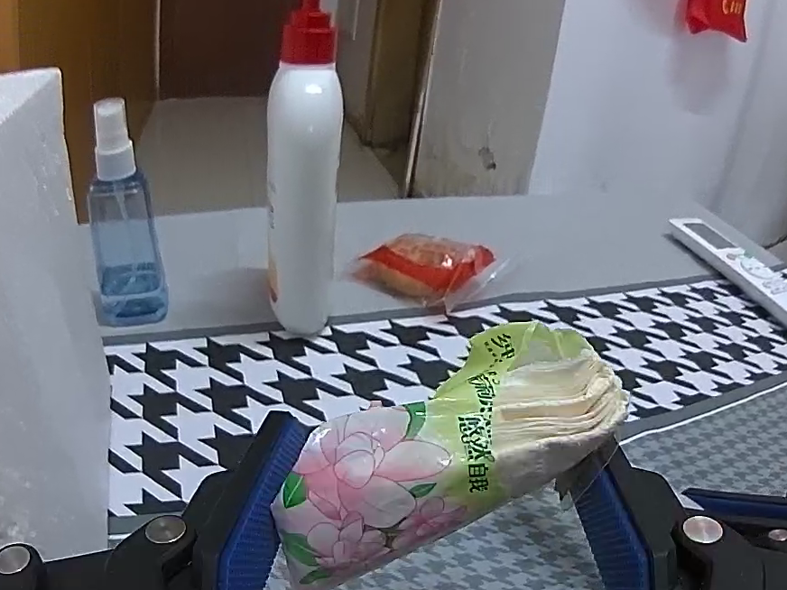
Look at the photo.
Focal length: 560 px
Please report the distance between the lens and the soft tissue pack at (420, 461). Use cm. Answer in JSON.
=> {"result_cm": 9.2}
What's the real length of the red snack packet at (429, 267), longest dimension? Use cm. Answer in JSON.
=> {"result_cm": 7.9}
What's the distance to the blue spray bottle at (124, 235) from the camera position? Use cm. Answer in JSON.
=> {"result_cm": 27.0}
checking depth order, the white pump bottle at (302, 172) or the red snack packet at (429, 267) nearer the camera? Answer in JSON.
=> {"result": "white pump bottle"}
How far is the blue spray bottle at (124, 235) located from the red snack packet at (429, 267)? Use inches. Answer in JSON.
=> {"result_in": 7.3}
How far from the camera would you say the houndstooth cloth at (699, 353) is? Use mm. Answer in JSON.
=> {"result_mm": 341}
